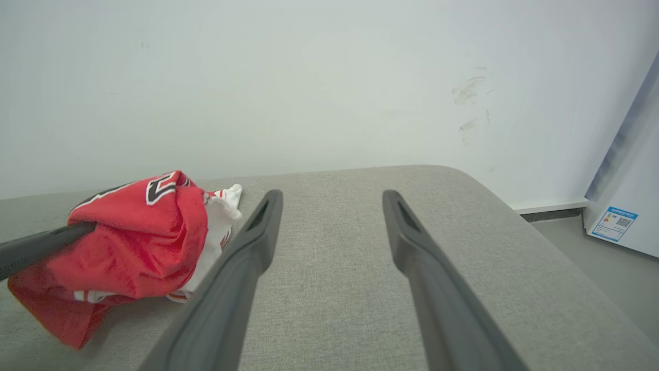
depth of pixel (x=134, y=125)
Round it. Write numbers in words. Fifty-nine centimetres.
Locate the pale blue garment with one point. No pale blue garment in view.
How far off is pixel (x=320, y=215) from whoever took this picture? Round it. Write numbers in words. Thirty-seven centimetres.
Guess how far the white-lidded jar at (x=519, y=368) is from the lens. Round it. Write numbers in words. No white-lidded jar visible.
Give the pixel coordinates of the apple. Apple not visible.
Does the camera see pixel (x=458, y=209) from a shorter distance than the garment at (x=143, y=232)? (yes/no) No.
